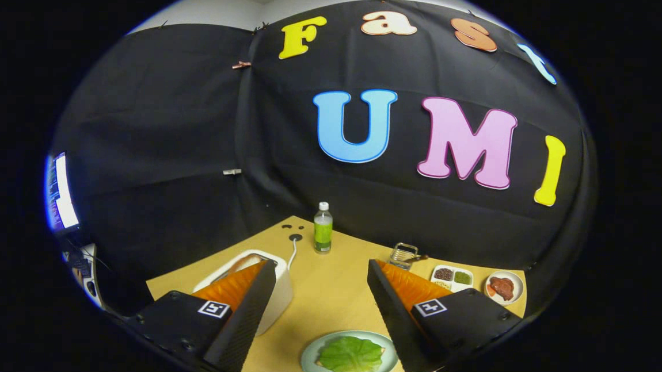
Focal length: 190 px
Guess how far the white boxy toaster at pixel (280,288) is from the lens. In m, please. No need to be exact. Reply in plain English.
About 0.32 m.
Give the 3D distance separating the white boxy toaster at pixel (280,288) and the small white two-part tray at pixel (452,278). In m, please. No need to be exact. Reply in plain English.
I'd say 0.50 m.
Does the surface at (220,272) lie farther from the camera than the wooden tabletop at pixel (328,286)? Reply YES or NO.
NO.
Length of the straight line joining the surface at (400,58) and the wooden tabletop at pixel (328,286) in m? No need to be exact. Reply in plain English.
The distance is about 0.89 m.
